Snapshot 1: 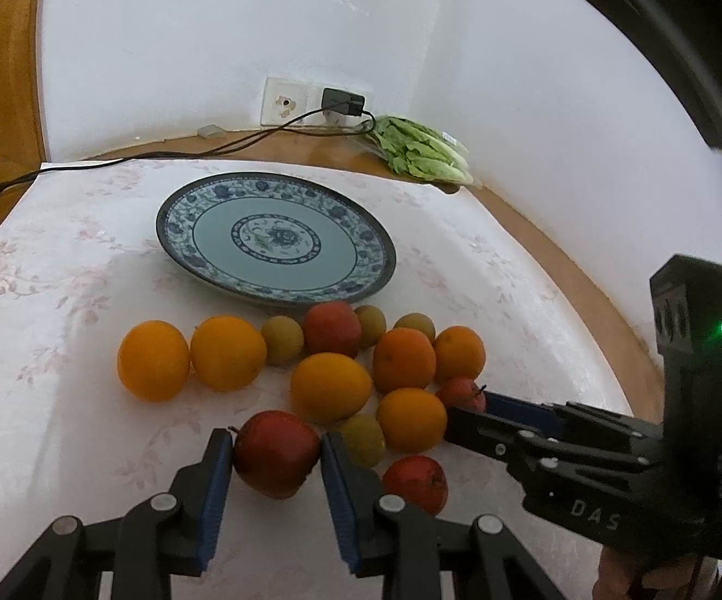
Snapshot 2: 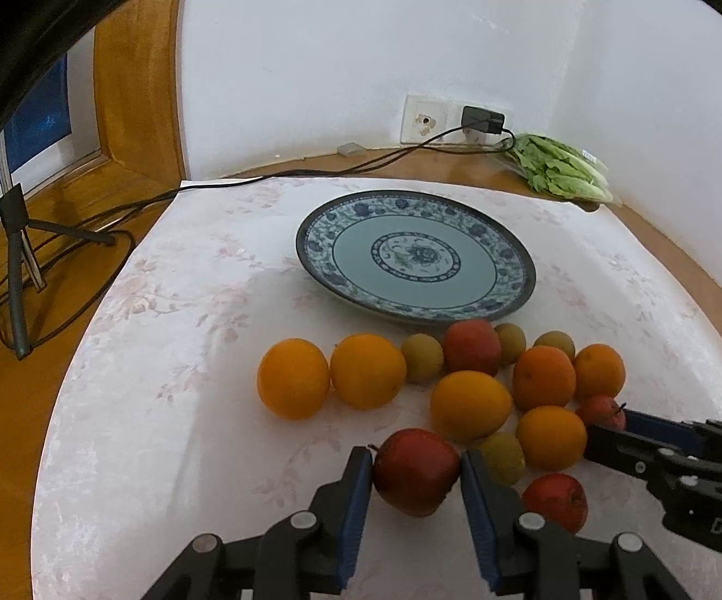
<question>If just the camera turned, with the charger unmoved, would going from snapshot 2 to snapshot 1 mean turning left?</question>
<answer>No</answer>
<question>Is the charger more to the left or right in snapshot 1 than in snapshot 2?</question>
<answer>Left</answer>
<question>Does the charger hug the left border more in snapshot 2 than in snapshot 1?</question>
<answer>No</answer>
